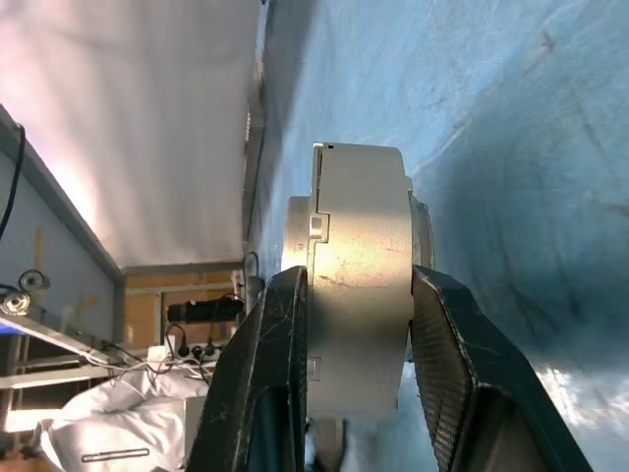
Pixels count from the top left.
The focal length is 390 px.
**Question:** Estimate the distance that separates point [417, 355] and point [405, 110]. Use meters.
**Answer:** 0.144 m.

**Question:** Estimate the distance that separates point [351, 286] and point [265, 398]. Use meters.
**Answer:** 0.038 m.

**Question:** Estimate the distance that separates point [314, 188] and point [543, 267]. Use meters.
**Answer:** 0.072 m.

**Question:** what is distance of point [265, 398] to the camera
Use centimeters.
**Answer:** 6.0 cm.

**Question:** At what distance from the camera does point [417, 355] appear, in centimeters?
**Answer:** 8.7 cm.

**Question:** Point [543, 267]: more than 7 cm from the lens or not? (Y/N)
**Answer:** Y.

